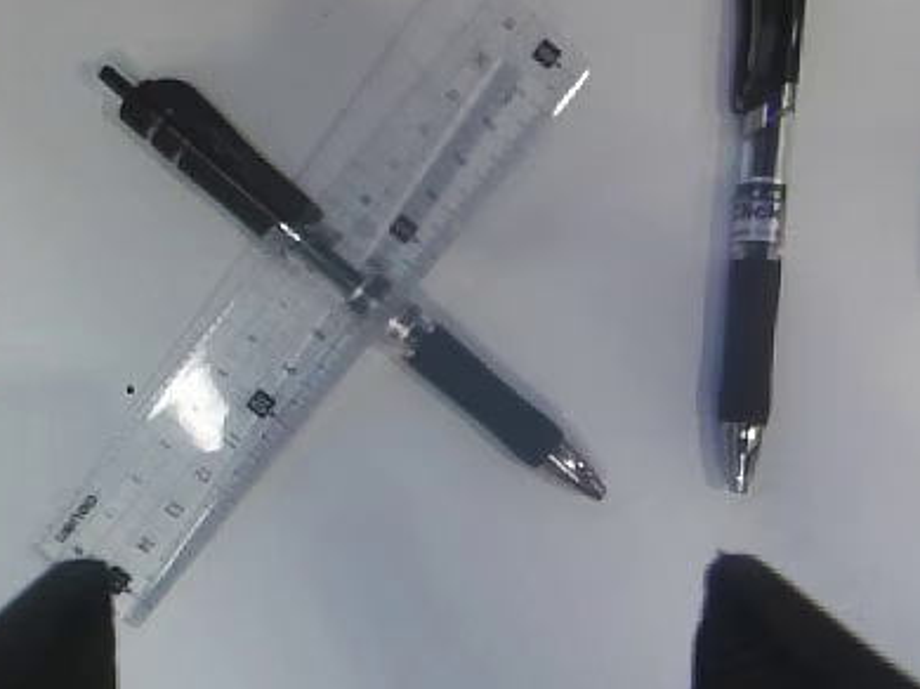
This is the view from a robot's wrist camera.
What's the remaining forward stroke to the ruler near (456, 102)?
approximately 6.4 in
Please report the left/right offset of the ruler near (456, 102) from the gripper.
right 0.5 in
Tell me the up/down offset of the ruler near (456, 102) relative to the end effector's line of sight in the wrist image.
up 1.1 in
